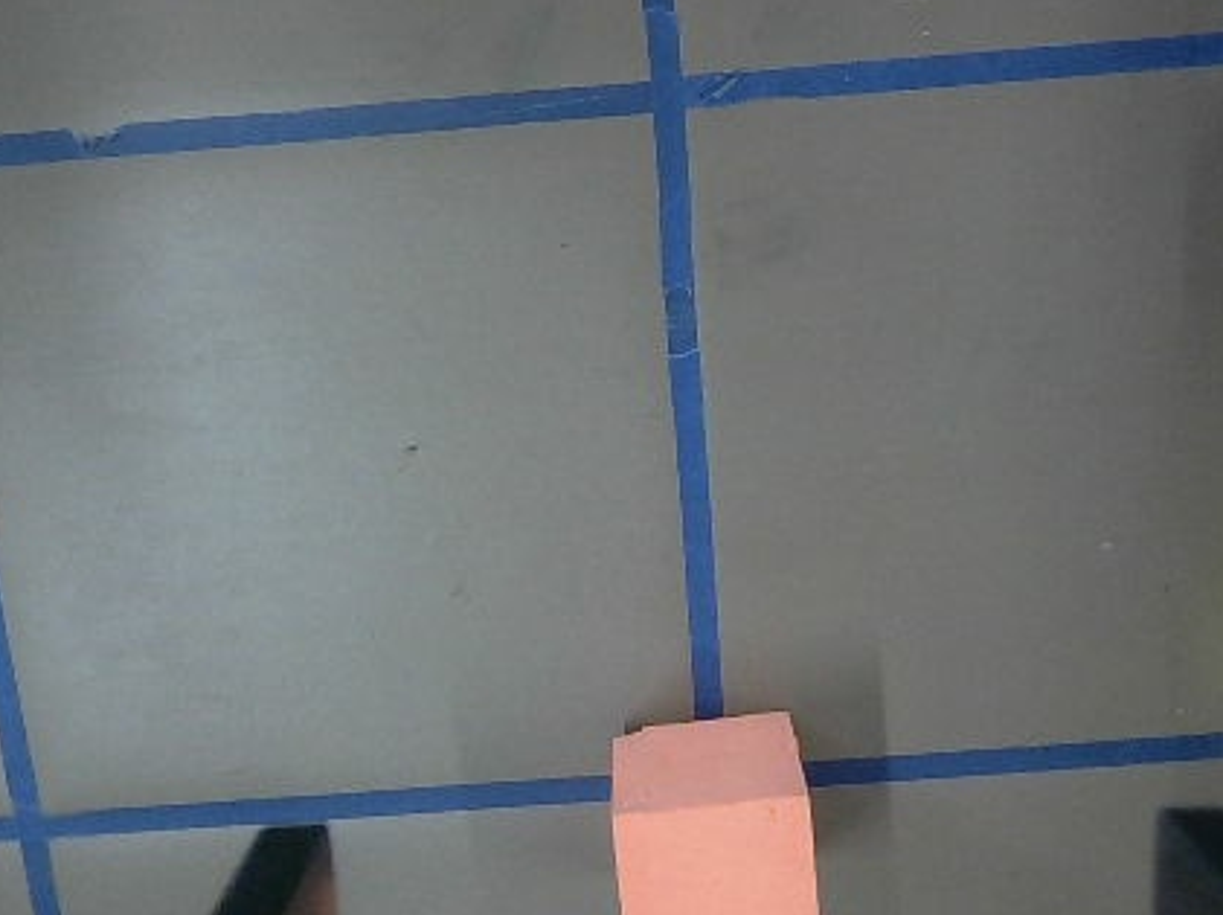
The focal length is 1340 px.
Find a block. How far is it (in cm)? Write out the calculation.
Location: (710, 803)
Edge pixels: (618, 857), (812, 837)
Span in the image = √((812 − 618)² + (857 − 837)²) = 195 px
Actual span ≈ 6.0 cm
Depth = focal length × actual span / span in the image = 1340 × 6.0 / 195 = 41.2 cm
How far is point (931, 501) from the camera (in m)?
0.46
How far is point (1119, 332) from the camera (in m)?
0.44
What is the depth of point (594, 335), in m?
0.44
